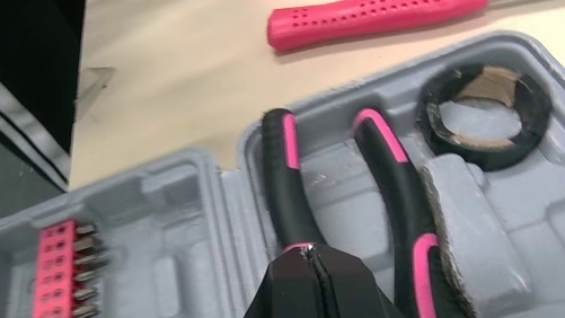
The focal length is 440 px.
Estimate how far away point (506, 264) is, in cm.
13.5
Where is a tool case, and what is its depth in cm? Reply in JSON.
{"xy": [184, 224], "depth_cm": 18.7}
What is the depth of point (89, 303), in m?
0.175
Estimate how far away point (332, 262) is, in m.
0.080
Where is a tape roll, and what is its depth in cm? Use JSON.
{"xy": [504, 86], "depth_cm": 17.1}
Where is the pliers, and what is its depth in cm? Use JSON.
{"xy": [424, 298], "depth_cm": 12.8}
